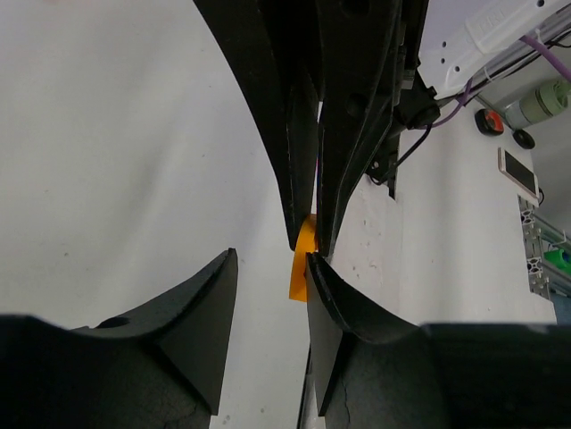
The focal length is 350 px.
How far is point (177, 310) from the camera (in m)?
0.084
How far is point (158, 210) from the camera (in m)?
0.377
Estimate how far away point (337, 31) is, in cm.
9.6
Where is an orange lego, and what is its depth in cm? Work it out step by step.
Position in the image: (302, 261)
Opposite edges: (296, 299), (313, 213)
Size in pixels = √((313 − 296)² + (299 − 213)²) = 88 px
Physical size ≈ 3.9 cm
Depth = focal length × physical size ÷ size in pixels = 350 × 3.9 ÷ 88 = 15.5 cm
